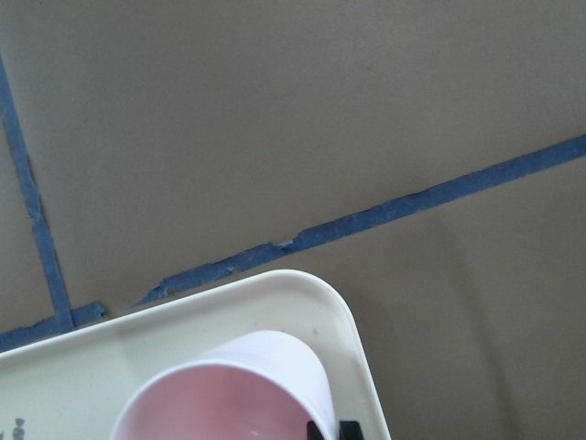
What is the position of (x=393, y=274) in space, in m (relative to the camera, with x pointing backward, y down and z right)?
(-0.216, 0.029, 0.051)

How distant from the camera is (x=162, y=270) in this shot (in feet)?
0.76

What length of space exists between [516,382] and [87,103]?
274 millimetres

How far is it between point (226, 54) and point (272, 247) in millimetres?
111

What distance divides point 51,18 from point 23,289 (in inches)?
6.31

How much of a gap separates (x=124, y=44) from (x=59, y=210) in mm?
102

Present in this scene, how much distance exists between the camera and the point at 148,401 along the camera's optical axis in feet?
0.55

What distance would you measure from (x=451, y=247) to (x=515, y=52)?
106 millimetres

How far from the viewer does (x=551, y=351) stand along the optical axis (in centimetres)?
20.4

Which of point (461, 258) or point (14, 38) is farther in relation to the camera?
point (14, 38)

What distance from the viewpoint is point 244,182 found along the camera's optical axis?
0.23m

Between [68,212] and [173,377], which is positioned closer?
[173,377]

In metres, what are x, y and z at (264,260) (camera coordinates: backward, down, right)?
(-0.225, 0.022, -0.016)

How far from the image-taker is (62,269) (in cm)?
23.9

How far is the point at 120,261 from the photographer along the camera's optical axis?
23.5 centimetres

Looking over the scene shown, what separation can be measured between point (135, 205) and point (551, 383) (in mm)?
233

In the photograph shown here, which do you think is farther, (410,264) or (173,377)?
(410,264)

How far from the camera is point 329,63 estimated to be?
229 millimetres

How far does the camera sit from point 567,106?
0.21 meters

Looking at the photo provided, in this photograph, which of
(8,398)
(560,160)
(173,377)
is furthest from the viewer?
(8,398)

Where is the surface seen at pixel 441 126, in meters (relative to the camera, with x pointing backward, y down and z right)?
(-0.219, -0.048, 0.076)

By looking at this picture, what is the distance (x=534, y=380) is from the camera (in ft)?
0.67

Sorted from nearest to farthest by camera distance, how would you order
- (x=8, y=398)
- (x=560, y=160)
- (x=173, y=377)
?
(x=173, y=377) < (x=560, y=160) < (x=8, y=398)
